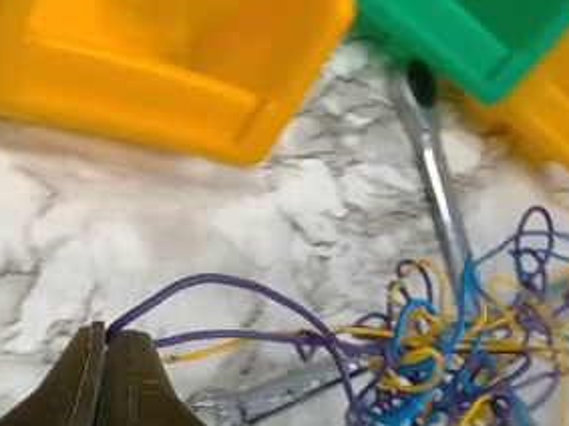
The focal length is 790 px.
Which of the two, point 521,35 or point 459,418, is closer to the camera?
point 459,418

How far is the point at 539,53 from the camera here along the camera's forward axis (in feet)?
1.42

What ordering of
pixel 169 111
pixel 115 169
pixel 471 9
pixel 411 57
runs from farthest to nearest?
pixel 471 9 → pixel 411 57 → pixel 115 169 → pixel 169 111

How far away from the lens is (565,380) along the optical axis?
0.49 metres

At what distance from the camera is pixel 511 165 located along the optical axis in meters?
0.51

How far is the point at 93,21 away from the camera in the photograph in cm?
29.4

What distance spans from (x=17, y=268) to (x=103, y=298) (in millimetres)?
35

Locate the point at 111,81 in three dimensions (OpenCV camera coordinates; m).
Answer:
(-0.055, -0.042, 0.246)

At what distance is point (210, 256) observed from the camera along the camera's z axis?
0.31 meters

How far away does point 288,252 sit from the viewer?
34.6cm

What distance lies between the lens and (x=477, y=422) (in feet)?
1.33

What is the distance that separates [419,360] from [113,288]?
151mm

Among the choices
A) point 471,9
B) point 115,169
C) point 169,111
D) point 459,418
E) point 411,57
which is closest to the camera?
point 169,111

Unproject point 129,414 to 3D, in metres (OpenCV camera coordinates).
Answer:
(-0.019, 0.025, 0.094)

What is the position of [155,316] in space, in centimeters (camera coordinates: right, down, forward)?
(-4.8, 3.8, 28.7)

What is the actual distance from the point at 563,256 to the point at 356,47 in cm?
20.5

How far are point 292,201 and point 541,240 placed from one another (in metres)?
0.22

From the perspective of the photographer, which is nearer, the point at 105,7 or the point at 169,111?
the point at 169,111

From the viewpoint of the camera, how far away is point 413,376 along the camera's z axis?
361mm

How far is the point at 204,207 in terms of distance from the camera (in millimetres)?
316

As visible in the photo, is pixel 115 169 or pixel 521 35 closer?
pixel 115 169

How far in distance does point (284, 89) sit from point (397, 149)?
0.490 feet

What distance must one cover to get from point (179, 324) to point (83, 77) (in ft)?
0.34
